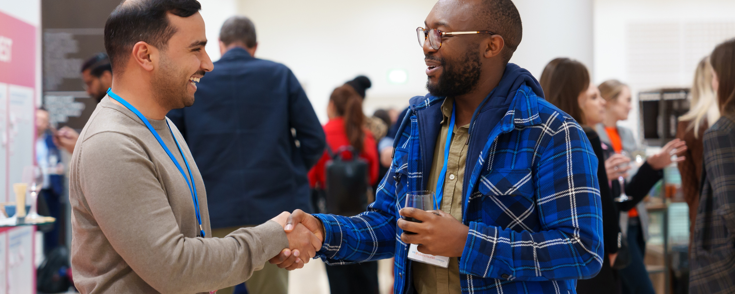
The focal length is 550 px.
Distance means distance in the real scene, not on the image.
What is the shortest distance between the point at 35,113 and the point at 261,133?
1.86 metres

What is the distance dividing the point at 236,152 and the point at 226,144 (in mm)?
64

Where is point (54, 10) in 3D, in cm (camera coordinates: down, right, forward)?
(-87, -201, 352)

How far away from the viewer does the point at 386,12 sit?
995 centimetres

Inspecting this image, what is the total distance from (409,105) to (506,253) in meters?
0.58

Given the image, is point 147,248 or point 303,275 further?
point 303,275

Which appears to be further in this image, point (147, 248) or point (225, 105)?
point (225, 105)

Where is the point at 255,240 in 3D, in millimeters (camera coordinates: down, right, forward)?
(235, -281, 1370)

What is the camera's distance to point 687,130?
3162 mm

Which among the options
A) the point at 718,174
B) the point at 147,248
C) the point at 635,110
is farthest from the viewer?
the point at 635,110

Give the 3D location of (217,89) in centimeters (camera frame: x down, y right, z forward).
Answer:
(-29, -77, 282)

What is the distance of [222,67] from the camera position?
2.85 metres

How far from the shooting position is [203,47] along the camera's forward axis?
150 cm

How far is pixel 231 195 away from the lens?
110 inches

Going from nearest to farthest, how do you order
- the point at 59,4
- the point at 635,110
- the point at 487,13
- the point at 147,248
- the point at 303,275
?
1. the point at 147,248
2. the point at 487,13
3. the point at 59,4
4. the point at 303,275
5. the point at 635,110

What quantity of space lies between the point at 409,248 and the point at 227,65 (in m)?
1.75

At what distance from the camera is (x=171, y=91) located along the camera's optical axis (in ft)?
4.56

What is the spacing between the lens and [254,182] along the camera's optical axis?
9.21 feet

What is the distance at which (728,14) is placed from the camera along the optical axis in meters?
9.07

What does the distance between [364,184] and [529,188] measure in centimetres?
259

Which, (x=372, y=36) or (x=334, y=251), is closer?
(x=334, y=251)

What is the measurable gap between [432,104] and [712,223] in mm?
1865

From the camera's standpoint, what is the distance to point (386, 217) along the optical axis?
5.66ft
